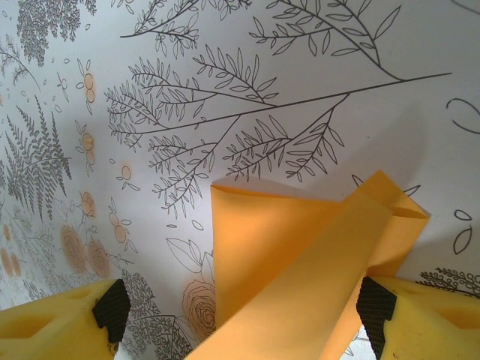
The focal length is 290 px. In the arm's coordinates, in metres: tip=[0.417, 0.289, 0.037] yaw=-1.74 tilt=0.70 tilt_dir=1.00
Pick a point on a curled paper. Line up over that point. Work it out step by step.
Curled paper: pixel (300, 255)
Spot straight below the gripper: (276, 268)
Offset right in the picture ~ 0.015 m
Offset up in the picture ~ 0.013 m
Picture right, in the arm's axes = (cos(yaw), sin(yaw)) = (cos(-1.74), sin(-1.74)) = (-0.168, -0.986)
Picture up, in the arm's axes = (-sin(yaw), cos(yaw)) = (0.986, -0.168)
Move = offset right * picture right + offset up * picture up = 0.015 * (-0.168, -0.986) + 0.013 * (0.986, -0.168) = (0.010, -0.017) m
Target = tip + move = (0.417, 0.289) + (0.010, -0.017) = (0.427, 0.272) m
Length of the move = sqrt(0.010**2 + (-0.017)**2) = 0.01972 m
Lined up before the move (within 0.02 m)? 0.01972 < 0.02, so yes
